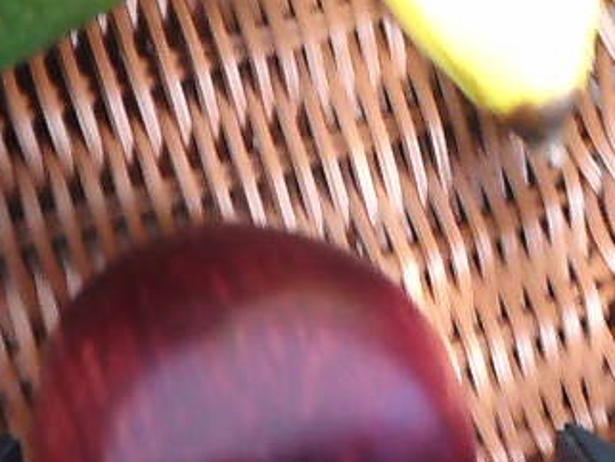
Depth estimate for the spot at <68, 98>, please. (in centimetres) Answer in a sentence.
The depth of the spot at <68, 98> is 15.4 centimetres.
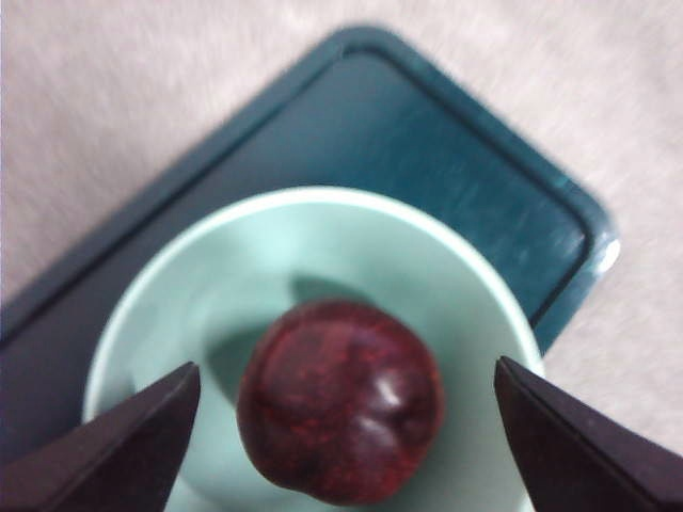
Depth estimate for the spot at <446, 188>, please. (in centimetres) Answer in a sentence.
The depth of the spot at <446, 188> is 21.6 centimetres.
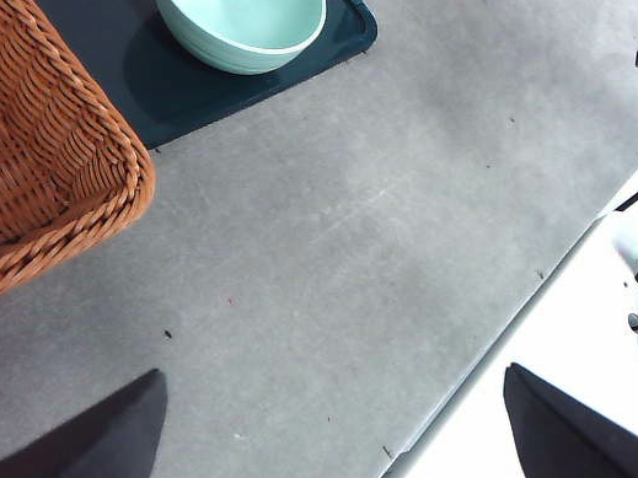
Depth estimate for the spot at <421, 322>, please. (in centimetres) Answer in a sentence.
The depth of the spot at <421, 322> is 40.8 centimetres.
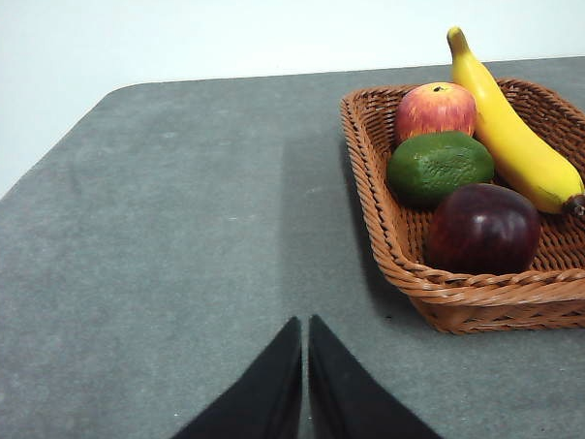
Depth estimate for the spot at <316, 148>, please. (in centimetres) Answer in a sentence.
The depth of the spot at <316, 148> is 47.3 centimetres.
